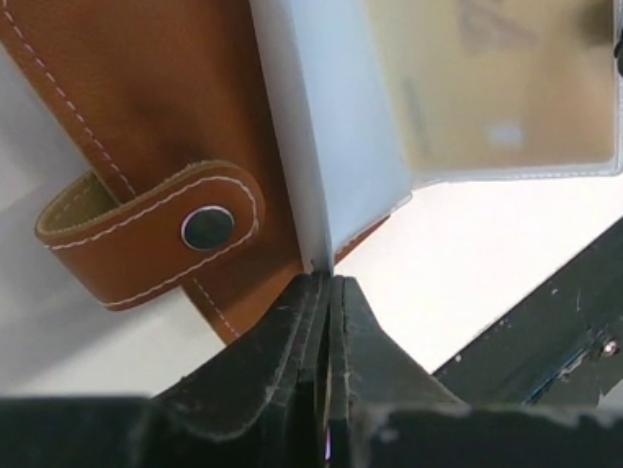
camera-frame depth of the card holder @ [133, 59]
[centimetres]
11.5 centimeters
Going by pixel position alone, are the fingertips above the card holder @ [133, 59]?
no
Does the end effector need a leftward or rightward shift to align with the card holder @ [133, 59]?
left
